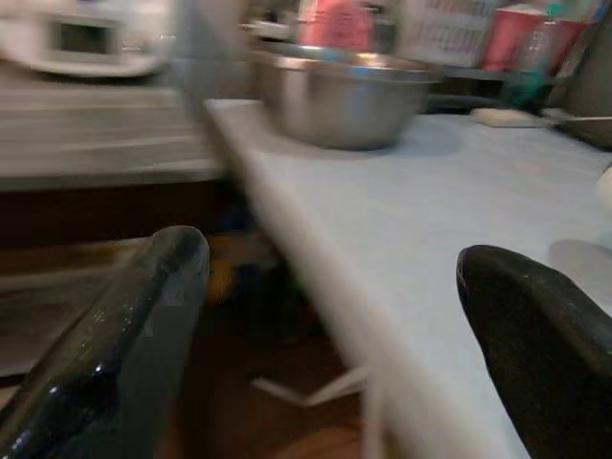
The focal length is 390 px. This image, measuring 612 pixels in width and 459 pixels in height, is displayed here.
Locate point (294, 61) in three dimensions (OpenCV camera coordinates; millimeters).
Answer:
(-18, -182, 419)

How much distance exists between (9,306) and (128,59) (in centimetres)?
59.0

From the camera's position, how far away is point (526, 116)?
0.763m

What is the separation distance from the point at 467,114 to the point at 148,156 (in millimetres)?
647

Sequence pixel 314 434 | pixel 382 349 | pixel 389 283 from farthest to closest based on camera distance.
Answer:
1. pixel 314 434
2. pixel 389 283
3. pixel 382 349

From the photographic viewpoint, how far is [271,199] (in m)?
0.374

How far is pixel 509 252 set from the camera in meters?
0.090

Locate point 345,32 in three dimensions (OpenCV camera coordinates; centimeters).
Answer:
(6.1, -34.2, 67.1)

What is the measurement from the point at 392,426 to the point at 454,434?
41mm

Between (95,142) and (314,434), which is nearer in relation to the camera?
(95,142)

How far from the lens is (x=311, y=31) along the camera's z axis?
2.130 feet

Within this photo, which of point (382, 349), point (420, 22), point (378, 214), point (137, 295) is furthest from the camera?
point (420, 22)

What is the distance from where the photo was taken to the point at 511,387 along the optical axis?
0.076 metres

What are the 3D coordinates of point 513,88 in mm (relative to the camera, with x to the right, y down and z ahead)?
(456, -319, 871)

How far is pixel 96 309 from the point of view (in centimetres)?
6.3

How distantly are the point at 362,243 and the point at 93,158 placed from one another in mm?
280

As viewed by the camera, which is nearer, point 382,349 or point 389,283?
point 382,349

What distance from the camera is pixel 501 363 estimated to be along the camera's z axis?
79 millimetres

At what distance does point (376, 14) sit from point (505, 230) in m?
0.552

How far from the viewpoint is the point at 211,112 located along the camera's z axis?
622 mm

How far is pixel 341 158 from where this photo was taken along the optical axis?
1.532 ft

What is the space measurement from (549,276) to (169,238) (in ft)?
0.260

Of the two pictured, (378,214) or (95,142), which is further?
(95,142)
